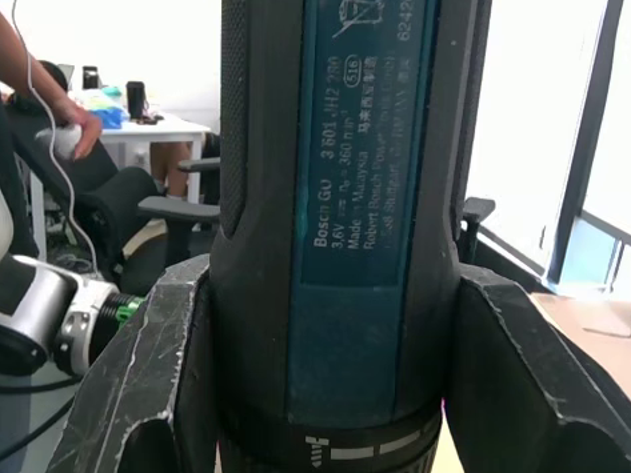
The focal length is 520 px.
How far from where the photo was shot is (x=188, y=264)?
0.284 feet

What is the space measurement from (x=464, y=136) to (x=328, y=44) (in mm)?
21

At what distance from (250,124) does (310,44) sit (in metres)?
0.012

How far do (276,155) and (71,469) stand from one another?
0.041 meters

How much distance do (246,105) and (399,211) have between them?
0.023m

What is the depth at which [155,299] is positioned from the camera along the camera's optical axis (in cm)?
7.5

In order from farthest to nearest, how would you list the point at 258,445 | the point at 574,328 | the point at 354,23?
1. the point at 574,328
2. the point at 258,445
3. the point at 354,23

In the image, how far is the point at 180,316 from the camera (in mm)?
70

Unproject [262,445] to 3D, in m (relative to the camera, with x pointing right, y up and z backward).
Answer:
(-0.008, -0.031, -0.080)

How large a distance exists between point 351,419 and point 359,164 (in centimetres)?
3.7

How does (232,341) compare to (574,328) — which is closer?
(232,341)

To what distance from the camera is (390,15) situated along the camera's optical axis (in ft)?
0.196

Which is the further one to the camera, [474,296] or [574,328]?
[574,328]

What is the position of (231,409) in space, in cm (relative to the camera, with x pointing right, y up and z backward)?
(-1.3, -2.7, -8.2)

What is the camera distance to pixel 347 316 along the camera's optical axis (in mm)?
71

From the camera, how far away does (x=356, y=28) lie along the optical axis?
2.35 inches

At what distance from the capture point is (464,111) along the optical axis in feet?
0.217

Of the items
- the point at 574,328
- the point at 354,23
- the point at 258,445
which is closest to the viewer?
the point at 354,23

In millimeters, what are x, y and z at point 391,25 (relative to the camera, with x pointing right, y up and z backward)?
(9, 24, -60)

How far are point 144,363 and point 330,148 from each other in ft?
0.112

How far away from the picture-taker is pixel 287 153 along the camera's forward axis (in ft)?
0.211

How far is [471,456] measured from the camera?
0.078m
